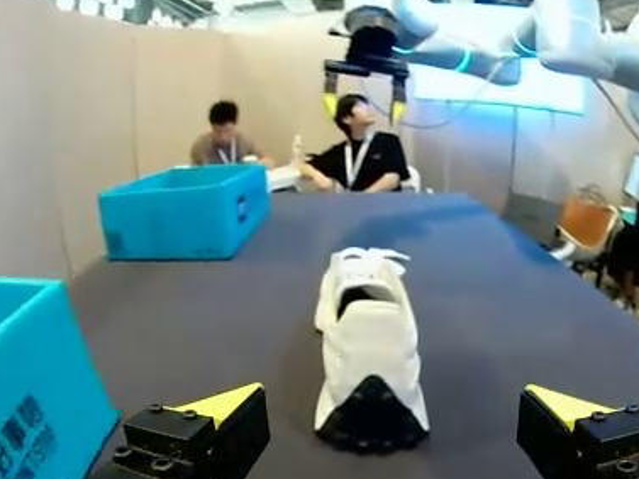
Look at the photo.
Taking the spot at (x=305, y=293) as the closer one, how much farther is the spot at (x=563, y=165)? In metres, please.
1.55
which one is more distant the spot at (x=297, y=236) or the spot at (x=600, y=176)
spot at (x=600, y=176)
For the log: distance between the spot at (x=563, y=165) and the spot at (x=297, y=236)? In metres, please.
2.24
